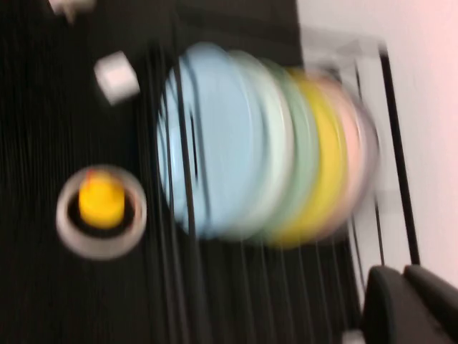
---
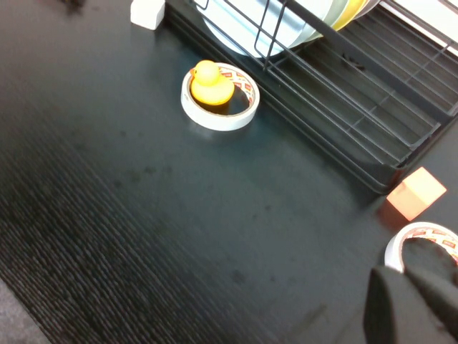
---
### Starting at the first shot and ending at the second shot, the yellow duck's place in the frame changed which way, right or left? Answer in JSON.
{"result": "right"}

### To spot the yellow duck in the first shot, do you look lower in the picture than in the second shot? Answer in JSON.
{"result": "yes"}

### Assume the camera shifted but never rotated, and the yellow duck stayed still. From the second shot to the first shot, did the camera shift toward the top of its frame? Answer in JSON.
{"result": "yes"}

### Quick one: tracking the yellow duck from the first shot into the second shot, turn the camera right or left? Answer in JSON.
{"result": "right"}

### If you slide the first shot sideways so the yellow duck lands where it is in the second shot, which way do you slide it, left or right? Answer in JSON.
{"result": "right"}

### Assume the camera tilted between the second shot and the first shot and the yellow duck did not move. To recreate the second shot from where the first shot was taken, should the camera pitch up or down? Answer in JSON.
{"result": "down"}

